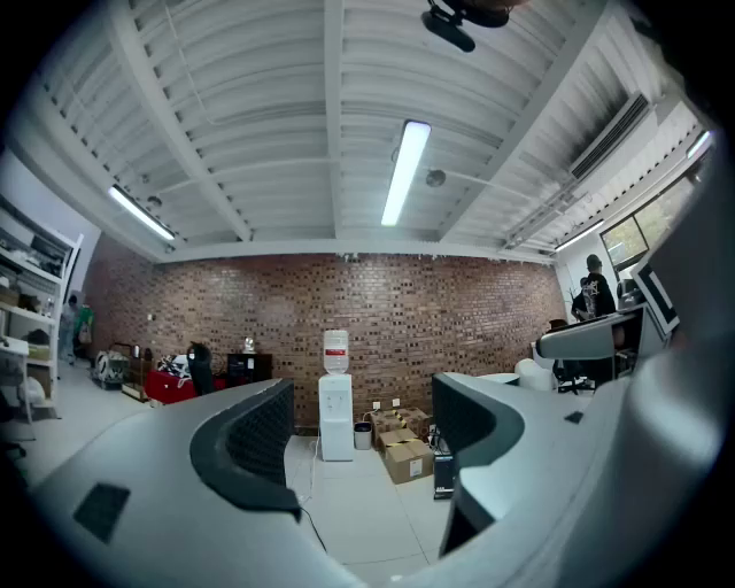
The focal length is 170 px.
Query: Measured from the camera, is the dispenser @ <338, 415> farther than the point at <513, 237>?
Result: no
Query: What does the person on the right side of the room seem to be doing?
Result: Standing near a desk
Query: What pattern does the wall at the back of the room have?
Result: It has a brick pattern in mixed reddish-brown and darker tones.
Query: what is distance of the point at <253, 163> to the camera
Report lengths in metres.
Result: around 1.38 metres
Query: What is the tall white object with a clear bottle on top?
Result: It is a water dispenser.
Query: How far away does the point at <394, 394> sit from the point where this was shot? Report lengths in metres.
Result: around 2.00 metres
